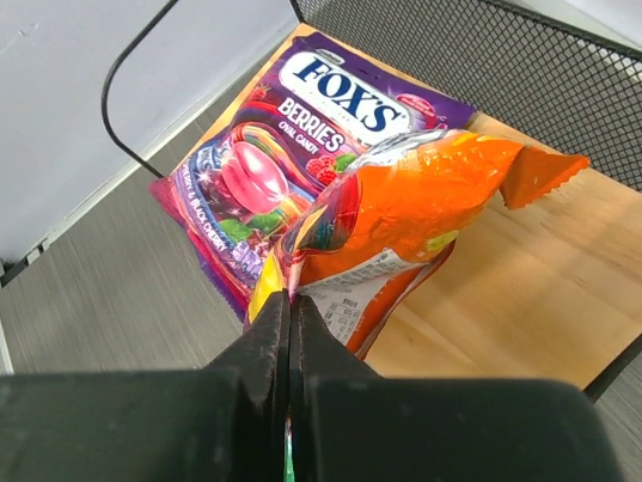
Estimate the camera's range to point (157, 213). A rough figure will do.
55 centimeters
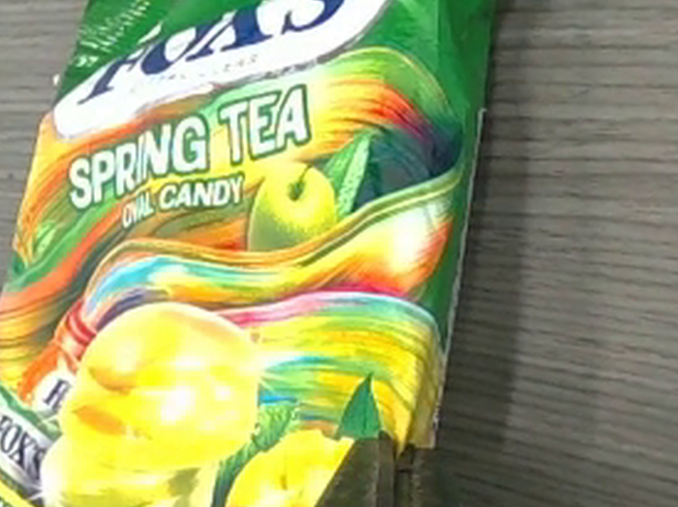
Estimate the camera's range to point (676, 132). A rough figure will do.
17 centimeters
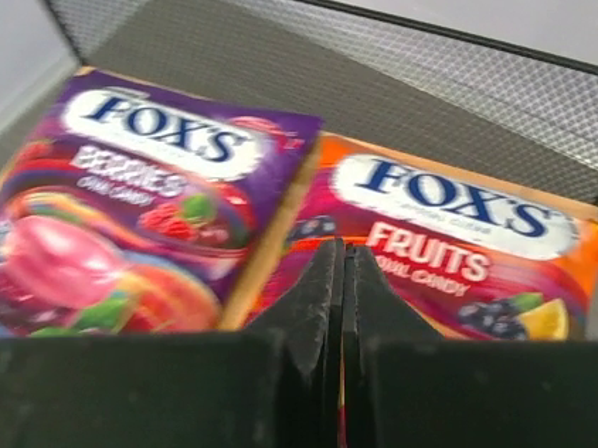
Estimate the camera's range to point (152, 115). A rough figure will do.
26 centimeters
